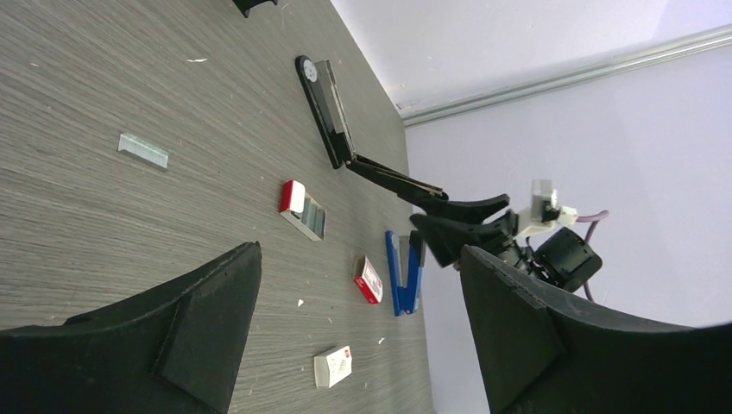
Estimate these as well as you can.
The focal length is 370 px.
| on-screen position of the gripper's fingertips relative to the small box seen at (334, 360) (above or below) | above |
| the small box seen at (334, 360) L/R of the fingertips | left |
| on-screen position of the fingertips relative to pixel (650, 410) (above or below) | above |
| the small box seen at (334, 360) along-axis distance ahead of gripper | 0.047 metres |
